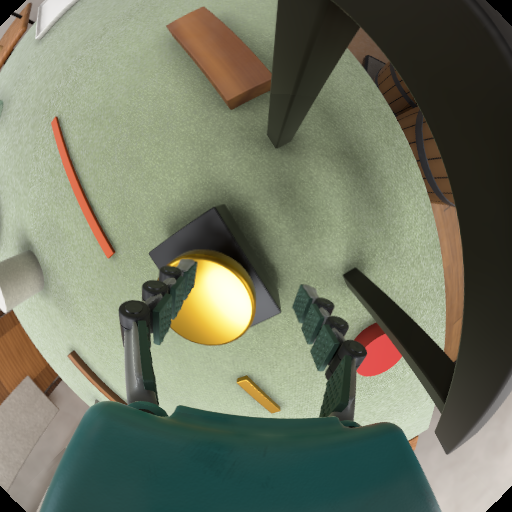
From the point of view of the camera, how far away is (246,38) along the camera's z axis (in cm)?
16.7

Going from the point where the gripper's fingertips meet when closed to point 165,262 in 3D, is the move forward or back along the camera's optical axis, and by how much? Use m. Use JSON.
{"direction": "forward", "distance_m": 0.055}

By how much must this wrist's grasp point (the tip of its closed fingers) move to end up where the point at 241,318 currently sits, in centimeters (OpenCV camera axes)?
(-0.6, 2.4, 1.9)

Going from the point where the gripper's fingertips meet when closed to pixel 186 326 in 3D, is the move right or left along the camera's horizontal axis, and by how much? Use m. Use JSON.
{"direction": "left", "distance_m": 0.056}

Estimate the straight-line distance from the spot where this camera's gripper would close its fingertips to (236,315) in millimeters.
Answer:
30

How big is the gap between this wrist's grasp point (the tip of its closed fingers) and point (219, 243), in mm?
68

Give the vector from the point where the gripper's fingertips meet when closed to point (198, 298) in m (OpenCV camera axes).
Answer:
(-0.040, 0.007, 0.015)

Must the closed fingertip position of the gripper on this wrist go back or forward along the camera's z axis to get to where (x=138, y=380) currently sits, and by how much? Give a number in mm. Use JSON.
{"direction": "back", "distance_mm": 97}

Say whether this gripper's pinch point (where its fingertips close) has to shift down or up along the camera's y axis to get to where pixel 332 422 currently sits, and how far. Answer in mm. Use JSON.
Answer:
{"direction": "down", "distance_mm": 17}

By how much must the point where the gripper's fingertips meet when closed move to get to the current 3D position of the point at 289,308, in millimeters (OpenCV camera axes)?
(52, 44, 128)

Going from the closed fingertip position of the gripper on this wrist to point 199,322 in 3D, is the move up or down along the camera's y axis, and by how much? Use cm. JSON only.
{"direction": "down", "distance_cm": 3.0}

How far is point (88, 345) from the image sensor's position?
1.071ft

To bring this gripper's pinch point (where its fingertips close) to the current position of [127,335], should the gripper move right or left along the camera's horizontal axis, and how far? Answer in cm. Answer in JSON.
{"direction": "left", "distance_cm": 4.7}

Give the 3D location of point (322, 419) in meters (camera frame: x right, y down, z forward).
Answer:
(0.018, 0.044, 0.042)

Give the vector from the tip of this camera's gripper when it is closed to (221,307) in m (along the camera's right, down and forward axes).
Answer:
(-0.022, 0.015, 0.017)

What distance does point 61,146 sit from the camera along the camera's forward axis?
200 millimetres

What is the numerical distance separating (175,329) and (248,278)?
0.085m

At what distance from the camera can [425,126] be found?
1.201 feet

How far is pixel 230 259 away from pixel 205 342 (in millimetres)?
82

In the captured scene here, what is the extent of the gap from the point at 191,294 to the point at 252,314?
0.052 metres
